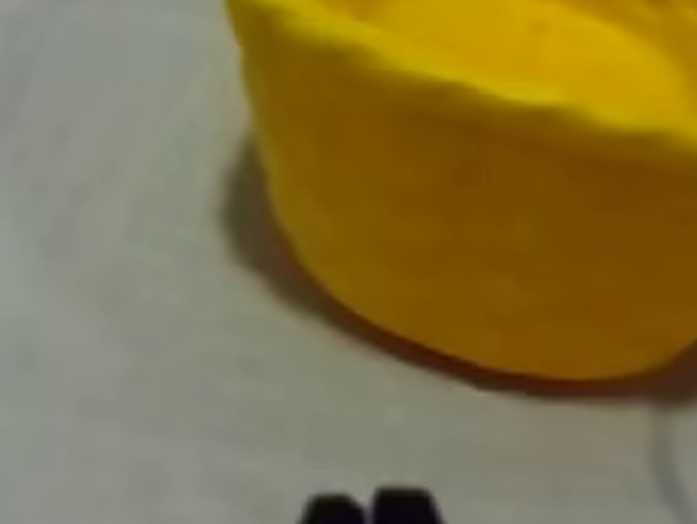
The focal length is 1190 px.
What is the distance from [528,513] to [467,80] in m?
0.12

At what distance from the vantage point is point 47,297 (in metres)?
0.34

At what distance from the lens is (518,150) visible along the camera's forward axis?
0.26 metres

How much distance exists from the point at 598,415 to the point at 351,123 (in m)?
0.12

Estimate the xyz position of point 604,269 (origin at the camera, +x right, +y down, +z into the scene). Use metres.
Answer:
(0.063, 0.002, 0.287)

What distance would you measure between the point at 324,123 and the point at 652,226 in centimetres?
8.2

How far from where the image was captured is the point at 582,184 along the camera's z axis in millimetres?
264

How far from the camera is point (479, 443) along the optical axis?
0.32 meters

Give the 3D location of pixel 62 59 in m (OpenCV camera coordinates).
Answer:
(-0.103, -0.072, 0.413)

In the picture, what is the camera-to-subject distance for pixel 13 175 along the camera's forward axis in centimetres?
37.0

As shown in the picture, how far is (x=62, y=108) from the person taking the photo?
394 millimetres

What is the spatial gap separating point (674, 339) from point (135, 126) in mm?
189

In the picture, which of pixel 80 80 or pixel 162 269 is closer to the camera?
pixel 162 269

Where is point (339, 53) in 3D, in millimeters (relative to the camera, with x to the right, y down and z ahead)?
(-2, -47, 262)

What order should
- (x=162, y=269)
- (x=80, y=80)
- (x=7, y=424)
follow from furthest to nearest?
(x=80, y=80)
(x=162, y=269)
(x=7, y=424)

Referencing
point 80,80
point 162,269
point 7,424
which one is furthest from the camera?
point 80,80

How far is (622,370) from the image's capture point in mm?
328

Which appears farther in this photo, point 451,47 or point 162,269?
point 451,47

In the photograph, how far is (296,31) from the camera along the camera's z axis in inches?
10.42

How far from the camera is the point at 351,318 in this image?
0.35m

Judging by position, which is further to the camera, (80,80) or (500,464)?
(80,80)

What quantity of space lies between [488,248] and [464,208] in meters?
0.01

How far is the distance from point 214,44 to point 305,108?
15.8 centimetres
